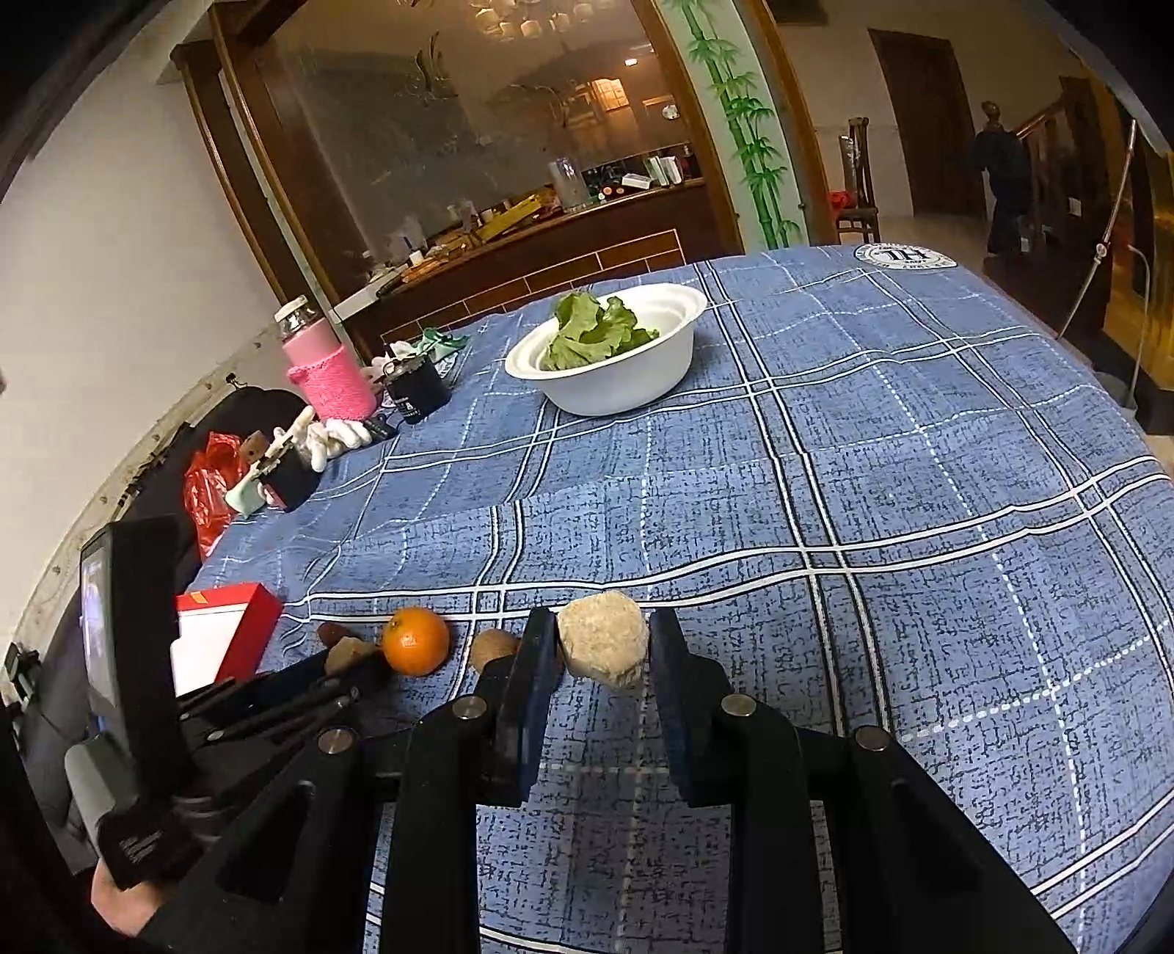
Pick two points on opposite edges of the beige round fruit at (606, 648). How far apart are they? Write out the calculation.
True size ≈ 2.7 cm
Opposite edges: (597, 593), (613, 689)
Size in pixels = √((613 - 597)² + (689 - 593)²) = 97 px
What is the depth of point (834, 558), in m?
0.167
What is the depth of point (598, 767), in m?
0.140
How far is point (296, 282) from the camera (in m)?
1.271
